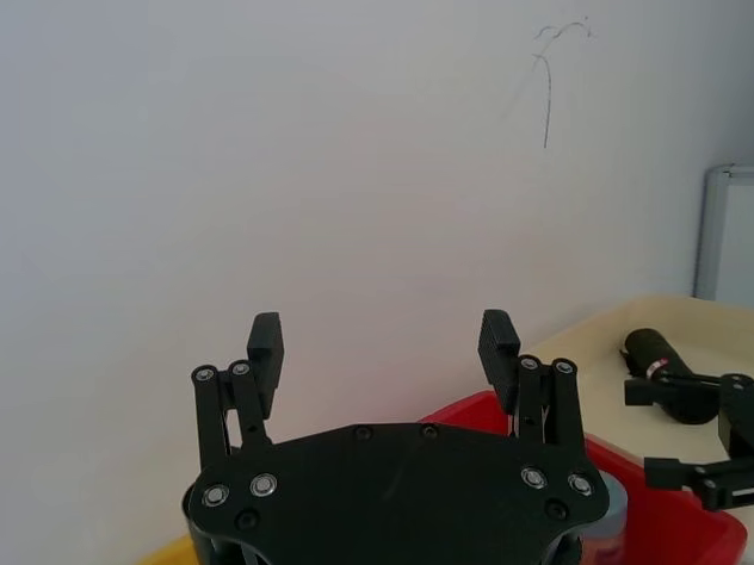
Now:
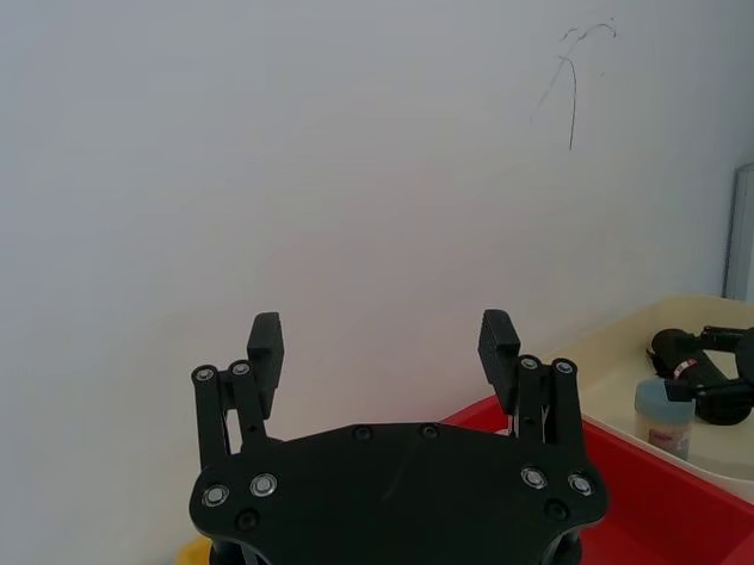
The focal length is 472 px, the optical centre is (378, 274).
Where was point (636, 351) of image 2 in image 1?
[609, 350]
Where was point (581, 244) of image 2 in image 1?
[556, 245]
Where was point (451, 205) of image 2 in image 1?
[424, 204]
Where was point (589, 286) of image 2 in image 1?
[564, 286]
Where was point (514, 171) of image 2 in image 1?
[489, 170]
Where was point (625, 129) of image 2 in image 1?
[599, 129]
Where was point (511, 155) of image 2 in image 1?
[485, 154]
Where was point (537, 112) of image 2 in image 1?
[511, 111]
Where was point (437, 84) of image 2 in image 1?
[409, 79]
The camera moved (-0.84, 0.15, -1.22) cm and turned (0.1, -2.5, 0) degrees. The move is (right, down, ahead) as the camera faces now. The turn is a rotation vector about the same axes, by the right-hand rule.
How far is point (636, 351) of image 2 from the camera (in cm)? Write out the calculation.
Match in image 1: (609, 350)
Lens distortion: small
With the camera's turn undone = (609, 350) rotated by (-0.1, 2.5, 0) degrees = (635, 353)
Disparity in y = 353 − 351 = 2 px, too small to triangulate
Depth ≈ 69.0 cm
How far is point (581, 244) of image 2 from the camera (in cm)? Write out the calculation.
Match in image 1: (556, 245)
Lens distortion: small
With the camera's turn undone = (556, 245) rotated by (-0.1, 2.5, 0) degrees = (580, 245)
Disparity in x = 580 − 581 = -1 px, too small to triangulate
Depth ≈ 62.2 cm
